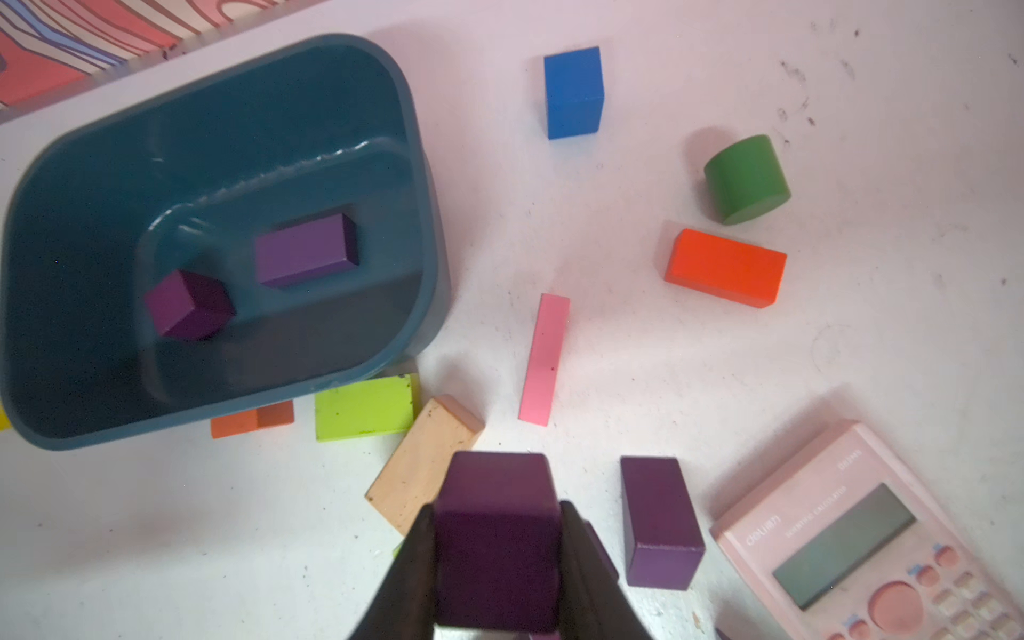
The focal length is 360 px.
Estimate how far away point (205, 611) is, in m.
0.223
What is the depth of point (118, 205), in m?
0.240
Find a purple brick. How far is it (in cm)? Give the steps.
Pixel: (663, 529)
Edges: (624, 524), (697, 521)
Size in pixels = √((697 − 624)² + (524 − 521)²) = 73 px
True size ≈ 3.3 cm
Distance from the camera = focal length × true size ÷ size in pixels = 360 × 3.3 ÷ 73 = 16.3 cm
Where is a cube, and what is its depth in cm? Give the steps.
Pixel: (574, 83)
Edges: (546, 94), (603, 91)
Size in pixels = √((603 − 546)² + (94 − 91)²) = 57 px
True size ≈ 3.0 cm
Distance from the camera = focal length × true size ÷ size in pixels = 360 × 3.0 ÷ 57 = 18.9 cm
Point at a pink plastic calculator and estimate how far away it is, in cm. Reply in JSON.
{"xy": [840, 543], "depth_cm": 15.8}
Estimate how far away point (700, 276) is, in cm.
18.6
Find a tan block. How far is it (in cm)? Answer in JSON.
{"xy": [446, 430], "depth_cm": 18.2}
